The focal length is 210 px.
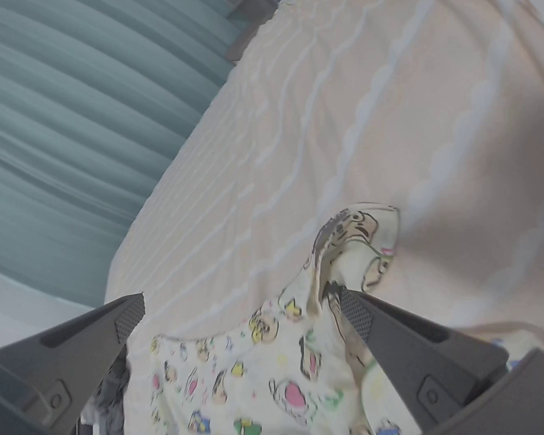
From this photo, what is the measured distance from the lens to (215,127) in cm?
66.6

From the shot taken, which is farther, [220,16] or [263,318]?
[220,16]

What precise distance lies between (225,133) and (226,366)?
0.558 m

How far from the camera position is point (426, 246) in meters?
0.137

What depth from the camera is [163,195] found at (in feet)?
2.817

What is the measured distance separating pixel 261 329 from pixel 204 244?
9.87 inches

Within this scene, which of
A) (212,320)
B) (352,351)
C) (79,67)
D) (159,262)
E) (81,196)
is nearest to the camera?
(352,351)

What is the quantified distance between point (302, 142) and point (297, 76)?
93 millimetres

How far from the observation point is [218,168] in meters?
0.522

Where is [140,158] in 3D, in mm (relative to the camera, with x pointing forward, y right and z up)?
(1199, -870, 382)

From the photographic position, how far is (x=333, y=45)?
19.5 cm

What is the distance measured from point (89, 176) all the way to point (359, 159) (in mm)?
1622

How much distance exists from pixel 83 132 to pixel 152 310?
1.218 m

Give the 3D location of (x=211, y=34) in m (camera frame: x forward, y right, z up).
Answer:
(0.924, -0.319, 1.069)

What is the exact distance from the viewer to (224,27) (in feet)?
3.037

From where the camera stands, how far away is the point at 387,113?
147mm

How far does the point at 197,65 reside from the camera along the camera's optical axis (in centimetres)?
100.1

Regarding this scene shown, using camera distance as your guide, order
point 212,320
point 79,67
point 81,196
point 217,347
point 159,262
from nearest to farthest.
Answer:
1. point 217,347
2. point 212,320
3. point 159,262
4. point 79,67
5. point 81,196

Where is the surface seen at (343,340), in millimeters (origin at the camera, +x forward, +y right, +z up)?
(162, 60, -101)

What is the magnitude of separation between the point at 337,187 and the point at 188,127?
1294mm

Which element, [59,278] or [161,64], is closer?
[161,64]

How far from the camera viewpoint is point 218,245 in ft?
1.289

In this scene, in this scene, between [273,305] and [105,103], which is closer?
[273,305]
